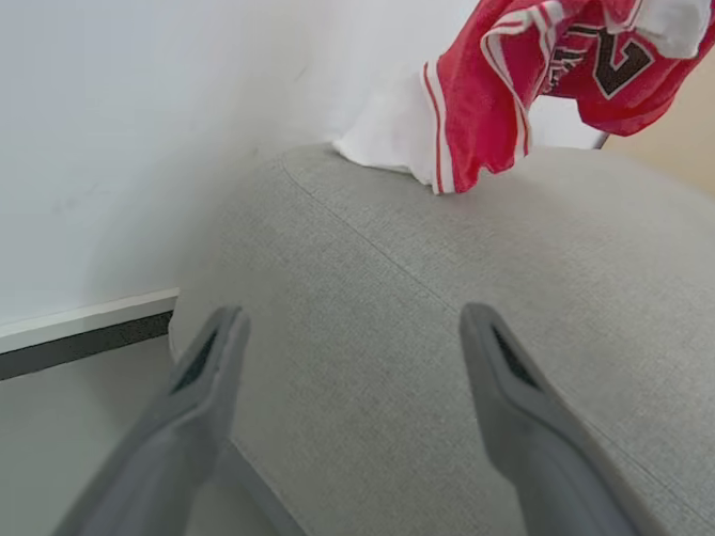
Find the depth of the surface at (592, 191).
Approximately 57.1 cm.

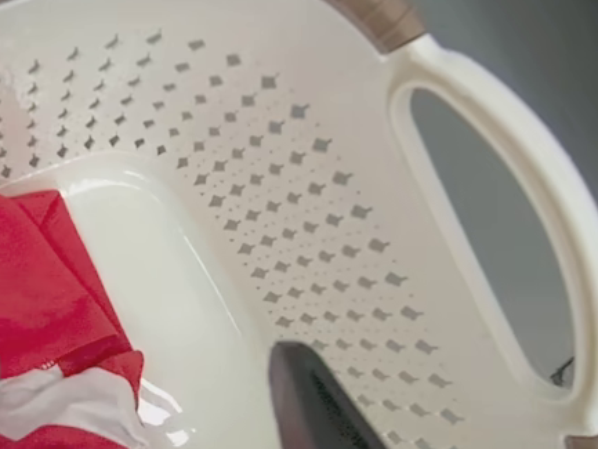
Find the depth of the surface at (439, 199).
Approximately 21.1 cm.

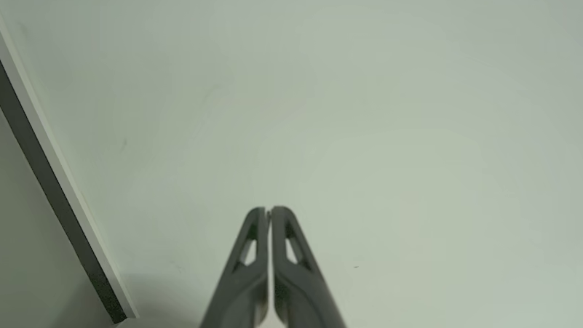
Find the depth of the surface at (225, 17).
Approximately 53.0 cm.

